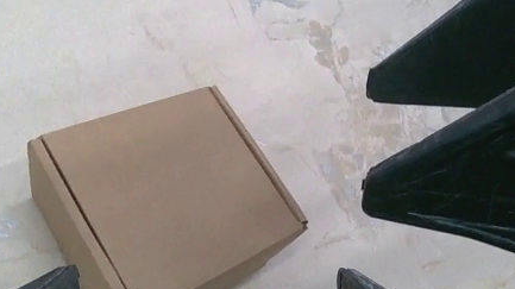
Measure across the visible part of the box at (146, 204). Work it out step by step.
Physical size ~ 12.0 cm
Edges: (64, 253), (254, 141)
Apparent size = sqrt((254 - 64)**2 + (253 - 141)**2) = 221 px
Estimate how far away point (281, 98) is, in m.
0.382
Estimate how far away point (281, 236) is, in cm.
24.6
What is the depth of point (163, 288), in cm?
21.0
